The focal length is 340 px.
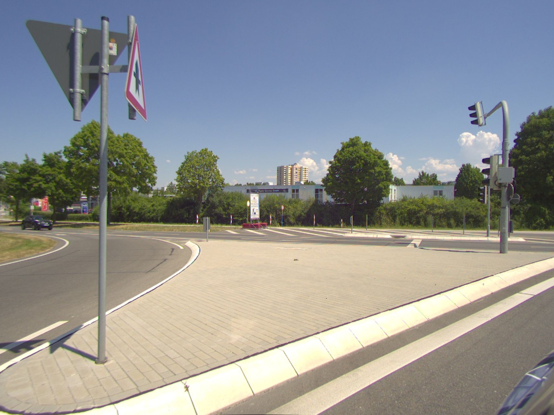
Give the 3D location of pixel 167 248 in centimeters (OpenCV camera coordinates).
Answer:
(-478, 175, 1483)

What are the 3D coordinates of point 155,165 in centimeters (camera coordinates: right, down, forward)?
(-1793, -604, 5001)

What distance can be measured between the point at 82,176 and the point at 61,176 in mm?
10527

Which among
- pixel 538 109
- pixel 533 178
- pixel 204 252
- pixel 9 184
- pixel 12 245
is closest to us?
pixel 204 252

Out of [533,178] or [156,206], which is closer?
[533,178]

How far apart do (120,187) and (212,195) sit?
1584 centimetres

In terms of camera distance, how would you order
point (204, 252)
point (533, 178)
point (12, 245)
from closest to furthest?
1. point (204, 252)
2. point (12, 245)
3. point (533, 178)

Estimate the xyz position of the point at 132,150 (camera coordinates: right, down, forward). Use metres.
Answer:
(-20.84, -7.97, 48.60)

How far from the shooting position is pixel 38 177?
4952 cm

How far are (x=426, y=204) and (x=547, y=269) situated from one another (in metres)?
36.0

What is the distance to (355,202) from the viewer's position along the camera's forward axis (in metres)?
46.1

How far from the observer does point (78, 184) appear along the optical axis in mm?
48994

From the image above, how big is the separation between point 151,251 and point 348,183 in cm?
3328

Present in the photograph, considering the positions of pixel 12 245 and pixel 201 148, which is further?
pixel 201 148

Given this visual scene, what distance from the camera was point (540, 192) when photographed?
4132 cm

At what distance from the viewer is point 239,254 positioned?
36.5 ft

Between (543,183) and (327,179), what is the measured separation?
23.9 meters

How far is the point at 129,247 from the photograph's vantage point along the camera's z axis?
50.7 feet

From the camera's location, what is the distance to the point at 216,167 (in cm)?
5762

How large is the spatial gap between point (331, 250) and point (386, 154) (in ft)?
118

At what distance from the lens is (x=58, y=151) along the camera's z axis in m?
53.2

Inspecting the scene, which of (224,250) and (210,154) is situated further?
(210,154)

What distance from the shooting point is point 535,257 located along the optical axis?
10.2 m
